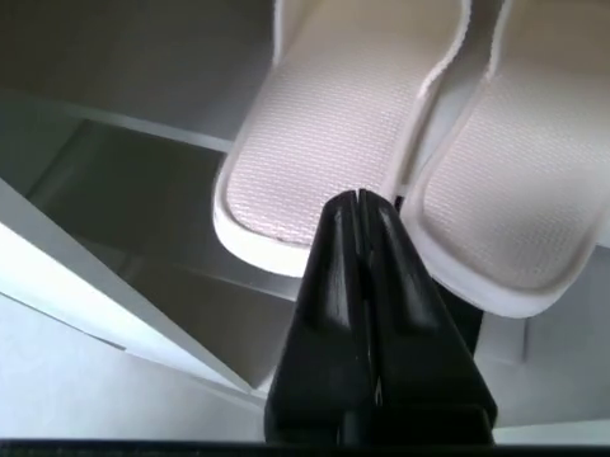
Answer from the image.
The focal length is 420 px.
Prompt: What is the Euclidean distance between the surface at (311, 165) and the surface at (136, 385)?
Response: Approx. 72.0 cm.

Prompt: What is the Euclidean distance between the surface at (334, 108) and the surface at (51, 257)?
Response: Approx. 17.1 cm.

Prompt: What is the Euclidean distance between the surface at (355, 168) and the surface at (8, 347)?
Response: Approx. 90.1 cm.

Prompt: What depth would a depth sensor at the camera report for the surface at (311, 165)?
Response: Approx. 19.2 cm.

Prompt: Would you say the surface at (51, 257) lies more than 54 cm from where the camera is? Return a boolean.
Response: False

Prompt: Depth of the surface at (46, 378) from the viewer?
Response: Approx. 78.9 cm.

